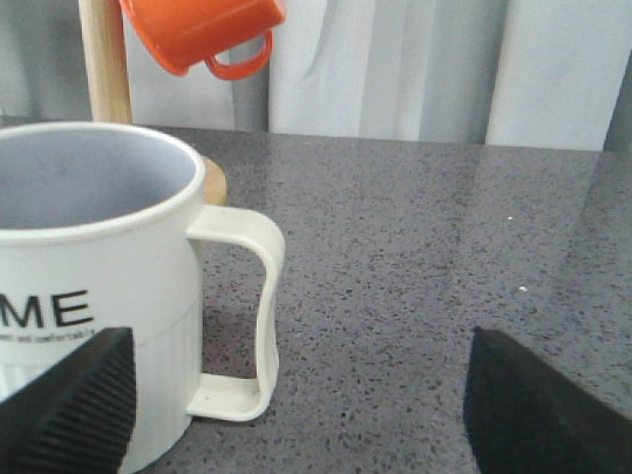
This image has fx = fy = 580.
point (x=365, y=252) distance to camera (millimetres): 325
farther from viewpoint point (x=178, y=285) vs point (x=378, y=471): point (x=378, y=471)
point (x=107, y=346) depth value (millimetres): 99
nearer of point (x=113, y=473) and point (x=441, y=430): point (x=113, y=473)
